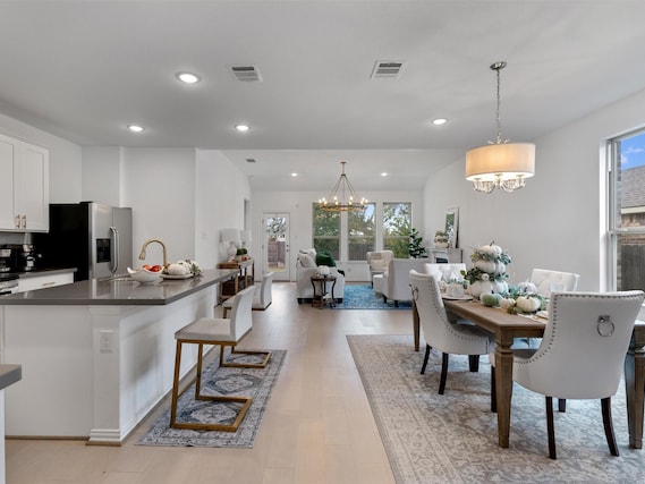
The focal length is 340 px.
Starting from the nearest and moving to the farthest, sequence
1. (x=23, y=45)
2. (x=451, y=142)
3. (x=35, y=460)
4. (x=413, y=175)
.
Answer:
(x=35, y=460), (x=23, y=45), (x=451, y=142), (x=413, y=175)

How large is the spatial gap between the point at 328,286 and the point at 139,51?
5.34 meters

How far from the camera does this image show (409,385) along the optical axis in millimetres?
3027

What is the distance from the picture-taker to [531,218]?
512 cm

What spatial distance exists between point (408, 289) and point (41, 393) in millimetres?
5425

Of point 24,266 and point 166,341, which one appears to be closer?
point 166,341

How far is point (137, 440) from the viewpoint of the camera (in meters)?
2.12

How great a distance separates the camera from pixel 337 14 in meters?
2.12

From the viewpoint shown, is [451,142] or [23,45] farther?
[451,142]

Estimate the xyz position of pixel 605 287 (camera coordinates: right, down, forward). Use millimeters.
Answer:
(3174, 509, 4004)

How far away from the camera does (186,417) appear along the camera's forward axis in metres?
2.39

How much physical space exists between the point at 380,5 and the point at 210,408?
9.60 ft

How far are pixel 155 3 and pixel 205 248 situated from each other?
425 centimetres

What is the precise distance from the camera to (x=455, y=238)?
7.65 metres

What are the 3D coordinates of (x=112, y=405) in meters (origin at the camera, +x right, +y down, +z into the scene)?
(-1.30, 1.01, 2.09)

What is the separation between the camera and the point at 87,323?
2099 mm

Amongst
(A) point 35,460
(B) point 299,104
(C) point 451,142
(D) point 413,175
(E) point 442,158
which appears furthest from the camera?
(D) point 413,175

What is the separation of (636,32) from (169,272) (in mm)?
3907

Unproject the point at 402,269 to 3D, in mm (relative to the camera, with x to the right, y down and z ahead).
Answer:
(1470, 499, 6400)

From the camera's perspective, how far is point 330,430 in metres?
2.30

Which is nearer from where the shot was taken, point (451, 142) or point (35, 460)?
point (35, 460)

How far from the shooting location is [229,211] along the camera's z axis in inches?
299

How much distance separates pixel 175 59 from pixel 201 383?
105 inches
